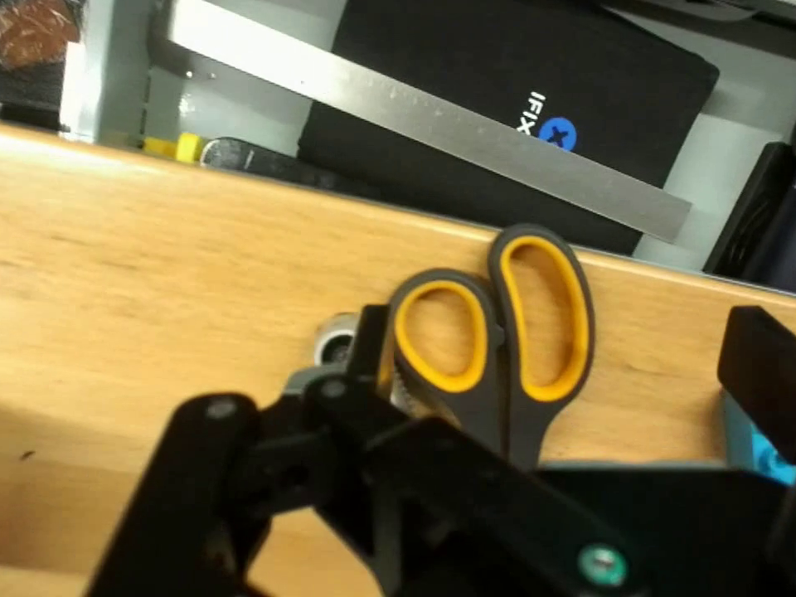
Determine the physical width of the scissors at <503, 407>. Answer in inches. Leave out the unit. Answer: 3.0
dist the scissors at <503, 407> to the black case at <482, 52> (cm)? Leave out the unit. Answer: 22.0
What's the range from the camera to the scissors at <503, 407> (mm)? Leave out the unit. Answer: 229
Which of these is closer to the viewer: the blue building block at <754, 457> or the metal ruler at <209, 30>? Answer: blue building block
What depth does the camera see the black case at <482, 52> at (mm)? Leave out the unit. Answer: 350
